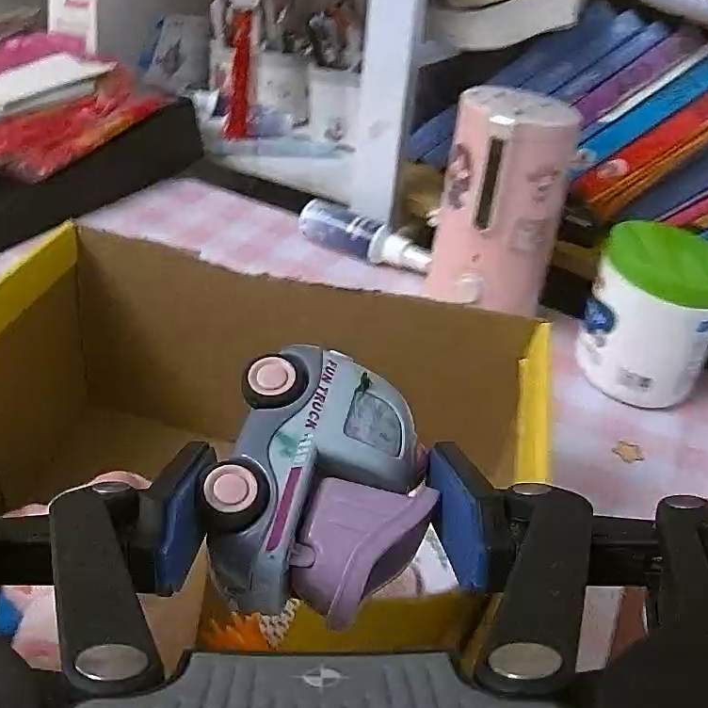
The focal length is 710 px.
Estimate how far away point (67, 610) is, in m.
0.06
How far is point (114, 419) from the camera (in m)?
0.39
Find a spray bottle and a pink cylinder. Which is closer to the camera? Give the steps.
Spray bottle: at (362, 231), depth ≈ 56.2 cm
Pink cylinder: at (498, 193), depth ≈ 43.5 cm
Depths: 43.5 < 56.2
Answer: pink cylinder
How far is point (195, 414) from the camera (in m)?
0.38
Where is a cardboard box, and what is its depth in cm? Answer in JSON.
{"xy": [154, 315], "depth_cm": 35.0}
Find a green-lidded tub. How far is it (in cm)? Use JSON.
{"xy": [658, 315], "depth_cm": 40.0}
